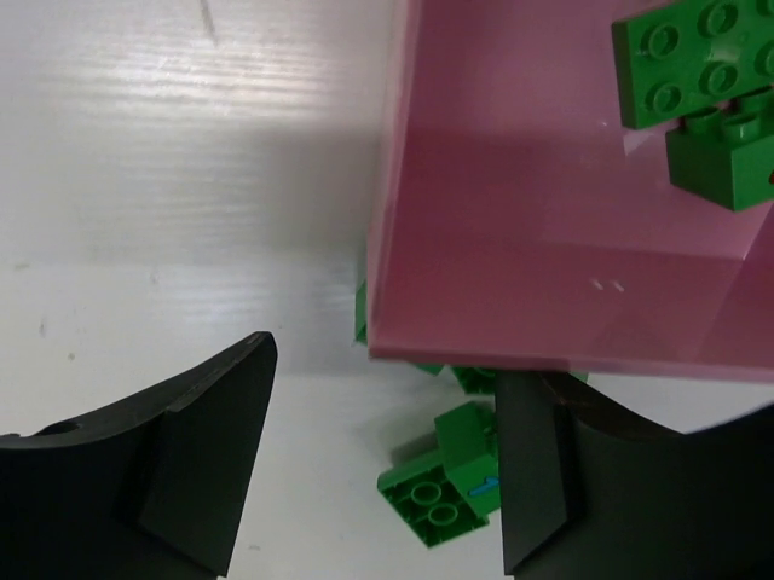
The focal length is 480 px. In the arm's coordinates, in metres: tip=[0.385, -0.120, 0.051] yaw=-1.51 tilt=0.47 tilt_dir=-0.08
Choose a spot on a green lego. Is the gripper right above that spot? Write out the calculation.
Green lego: at (689, 54)
Where the gripper would land: (365, 308)
Error right in the picture ≈ 0.093 m
Error up in the picture ≈ 0.085 m
Picture right, in the arm's axes = (cos(yaw), sin(yaw)) = (cos(-1.51), sin(-1.51)) = (0.061, -0.998)
Picture up, in the arm's axes = (-sin(yaw), cos(yaw)) = (0.998, 0.061)
Move = error right * picture right + error up * picture up = 0.093 * (0.061, -0.998) + 0.085 * (0.998, 0.061) = (0.091, -0.088) m
Goal = tip + move = (0.385, -0.120) + (0.091, -0.088) = (0.476, -0.208) m
Length of the move = sqrt(0.091^2 + (-0.088)^2) = 0.127 m
Lined up (within 0.02 m)? 0.127 >= 0.02, so no
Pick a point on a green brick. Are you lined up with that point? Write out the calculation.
Green brick: at (417, 488)
Where the gripper would land: (365, 308)
Error right in the picture ≈ 0.022 m
Error up in the picture ≈ -0.083 m
Picture right, in the arm's axes = (cos(yaw), sin(yaw)) = (cos(-1.51), sin(-1.51)) = (0.061, -0.998)
Picture up, in the arm's axes = (-sin(yaw), cos(yaw)) = (0.998, 0.061)
Move = error right * picture right + error up * picture up = 0.022 * (0.061, -0.998) + (-0.083) * (0.998, 0.061) = (-0.081, -0.027) m
Goal = tip + move = (0.385, -0.120) + (-0.081, -0.027) = (0.304, -0.147) m
Length of the move = sqrt((-0.081)^2 + (-0.027)^2) = 0.085 m
Lined up (within 0.02 m)? 0.085 >= 0.02, so no
